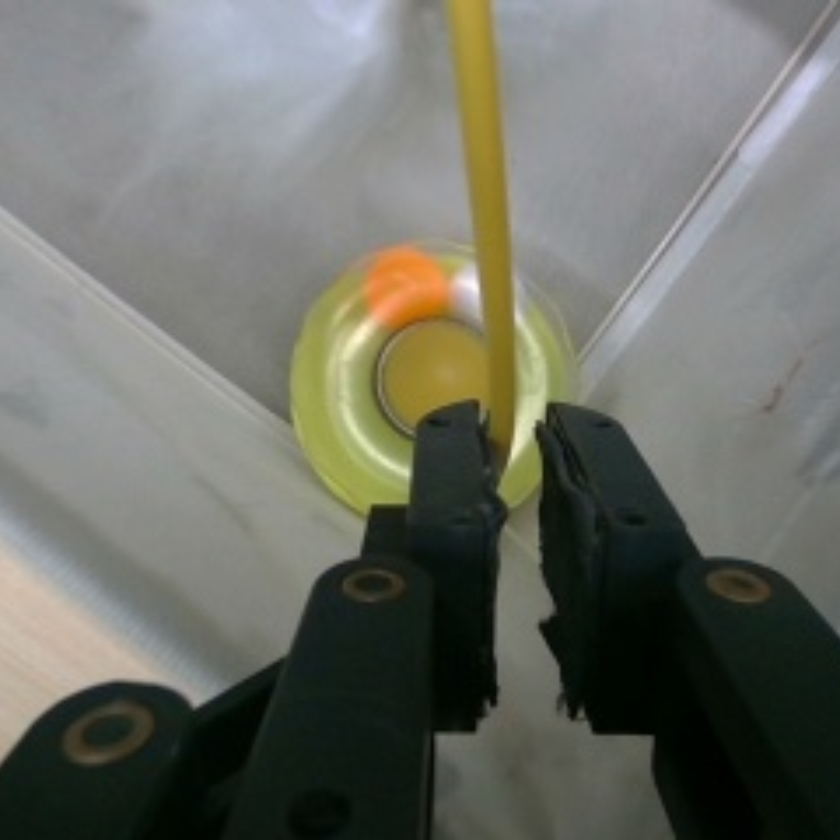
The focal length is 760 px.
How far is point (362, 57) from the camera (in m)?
0.269
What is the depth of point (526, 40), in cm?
26.9
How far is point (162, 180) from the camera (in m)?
0.270
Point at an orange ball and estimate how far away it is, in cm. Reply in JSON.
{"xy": [407, 288], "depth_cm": 19.7}
